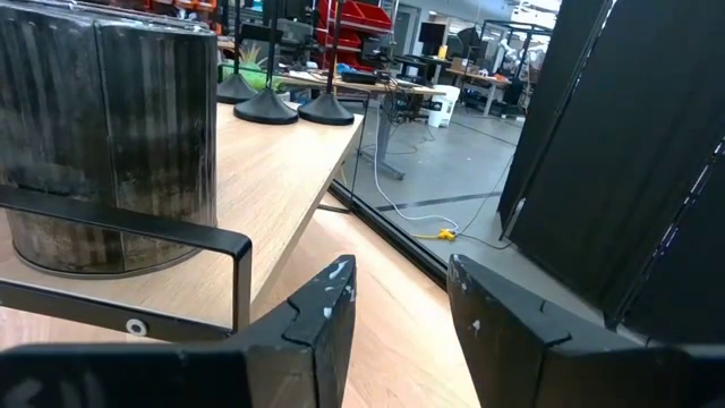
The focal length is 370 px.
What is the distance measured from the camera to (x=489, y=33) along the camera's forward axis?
226.24 inches

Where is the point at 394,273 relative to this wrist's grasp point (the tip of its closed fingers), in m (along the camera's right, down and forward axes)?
(0.025, 0.059, 0.319)

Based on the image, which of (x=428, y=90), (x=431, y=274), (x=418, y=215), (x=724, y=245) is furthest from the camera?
(x=428, y=90)

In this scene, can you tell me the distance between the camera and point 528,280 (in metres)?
2.118

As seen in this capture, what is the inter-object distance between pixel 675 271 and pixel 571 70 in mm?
1185

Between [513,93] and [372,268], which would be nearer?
[372,268]

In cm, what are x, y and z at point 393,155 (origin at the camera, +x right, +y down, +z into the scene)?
(31.0, -54.6, 387.0)

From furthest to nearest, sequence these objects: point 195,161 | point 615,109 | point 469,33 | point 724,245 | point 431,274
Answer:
point 469,33 → point 615,109 → point 724,245 → point 431,274 → point 195,161

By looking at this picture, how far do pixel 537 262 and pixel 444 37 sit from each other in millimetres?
3896

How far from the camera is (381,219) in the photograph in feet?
1.679

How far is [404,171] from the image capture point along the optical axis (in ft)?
11.427

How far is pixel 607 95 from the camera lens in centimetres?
186.8

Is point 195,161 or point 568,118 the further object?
point 568,118

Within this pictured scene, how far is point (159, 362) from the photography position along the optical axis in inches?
1.36

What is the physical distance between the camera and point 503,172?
393.8cm

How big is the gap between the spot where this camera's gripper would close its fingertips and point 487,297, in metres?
0.036

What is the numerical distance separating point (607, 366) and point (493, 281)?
3.9 centimetres

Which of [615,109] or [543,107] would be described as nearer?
[615,109]

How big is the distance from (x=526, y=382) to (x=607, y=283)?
225.4cm

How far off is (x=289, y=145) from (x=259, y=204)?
122 mm

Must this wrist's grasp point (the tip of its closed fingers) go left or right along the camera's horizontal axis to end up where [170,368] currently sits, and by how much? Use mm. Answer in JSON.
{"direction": "left", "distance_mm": 29}

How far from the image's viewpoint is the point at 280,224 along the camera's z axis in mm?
198

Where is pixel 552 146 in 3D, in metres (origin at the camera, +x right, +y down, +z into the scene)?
(1.136, -0.367, 2.196)

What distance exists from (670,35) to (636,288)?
117.8 cm

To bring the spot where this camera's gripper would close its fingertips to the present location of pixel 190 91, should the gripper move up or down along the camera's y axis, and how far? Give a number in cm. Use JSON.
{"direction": "up", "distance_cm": 6.1}

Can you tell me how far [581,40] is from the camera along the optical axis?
2007 mm

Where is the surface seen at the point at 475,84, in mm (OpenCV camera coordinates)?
(1906, -2115, 6256)
